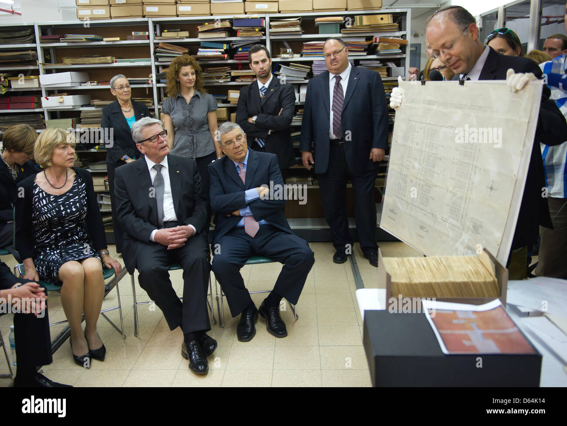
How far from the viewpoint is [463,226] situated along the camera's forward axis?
178cm

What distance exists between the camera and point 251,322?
3080 millimetres

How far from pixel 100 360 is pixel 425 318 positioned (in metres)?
2.25

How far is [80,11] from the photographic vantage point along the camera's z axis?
486 centimetres

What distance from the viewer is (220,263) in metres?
2.91

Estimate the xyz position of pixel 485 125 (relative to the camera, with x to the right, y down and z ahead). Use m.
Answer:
(0.75, -0.33, 1.68)

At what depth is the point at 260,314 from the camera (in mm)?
3277

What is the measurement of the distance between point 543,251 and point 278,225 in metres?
1.76

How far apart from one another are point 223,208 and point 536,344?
216 centimetres

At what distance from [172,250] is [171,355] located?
26.4 inches

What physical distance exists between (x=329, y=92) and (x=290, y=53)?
101cm

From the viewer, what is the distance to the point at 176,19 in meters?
4.82

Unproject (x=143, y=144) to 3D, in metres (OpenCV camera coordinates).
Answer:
(-0.95, -0.47, 3.06)

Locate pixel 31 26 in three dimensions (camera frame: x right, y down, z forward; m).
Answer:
(-2.78, -2.06, 4.96)

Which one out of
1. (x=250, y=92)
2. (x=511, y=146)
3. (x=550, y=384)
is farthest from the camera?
(x=250, y=92)

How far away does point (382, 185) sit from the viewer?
4922 mm

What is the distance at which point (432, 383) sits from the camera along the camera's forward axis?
1215 mm

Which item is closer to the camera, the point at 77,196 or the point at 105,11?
the point at 77,196

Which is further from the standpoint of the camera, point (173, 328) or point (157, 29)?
point (157, 29)

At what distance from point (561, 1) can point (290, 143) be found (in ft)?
9.65

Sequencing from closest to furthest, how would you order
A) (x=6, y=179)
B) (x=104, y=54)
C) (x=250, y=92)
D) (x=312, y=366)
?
(x=312, y=366), (x=6, y=179), (x=250, y=92), (x=104, y=54)

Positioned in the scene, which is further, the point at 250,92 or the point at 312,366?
the point at 250,92
